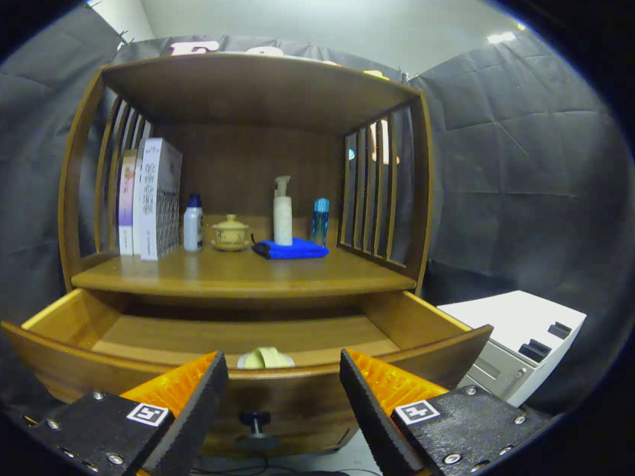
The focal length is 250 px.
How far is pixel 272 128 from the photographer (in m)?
0.608

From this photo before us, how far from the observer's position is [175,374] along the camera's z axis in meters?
0.089

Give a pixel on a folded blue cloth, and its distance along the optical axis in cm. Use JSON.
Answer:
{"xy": [291, 248], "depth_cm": 49.3}

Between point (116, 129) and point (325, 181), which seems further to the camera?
point (325, 181)

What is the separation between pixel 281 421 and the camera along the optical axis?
6.14 inches

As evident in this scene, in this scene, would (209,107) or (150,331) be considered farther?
(209,107)

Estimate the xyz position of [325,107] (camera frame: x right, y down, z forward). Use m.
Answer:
(0.029, -0.323, 0.468)

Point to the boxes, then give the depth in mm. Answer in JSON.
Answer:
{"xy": [154, 198], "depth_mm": 352}

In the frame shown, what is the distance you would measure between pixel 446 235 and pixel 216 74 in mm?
1102

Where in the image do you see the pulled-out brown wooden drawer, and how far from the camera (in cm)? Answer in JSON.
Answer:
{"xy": [107, 365], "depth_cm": 10.5}

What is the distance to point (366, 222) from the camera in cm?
56.4

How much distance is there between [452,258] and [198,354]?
41.93 inches

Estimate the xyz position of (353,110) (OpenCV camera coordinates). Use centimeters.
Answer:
(8.8, -31.8, 47.4)

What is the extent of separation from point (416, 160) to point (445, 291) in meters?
0.874

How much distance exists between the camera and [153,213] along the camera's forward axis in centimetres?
35.4

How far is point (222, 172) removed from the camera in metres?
0.583

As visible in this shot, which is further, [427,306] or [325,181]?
[325,181]

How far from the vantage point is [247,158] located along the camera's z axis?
0.599m

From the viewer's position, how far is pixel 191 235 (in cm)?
45.0

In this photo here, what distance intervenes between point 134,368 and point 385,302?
1.308 ft
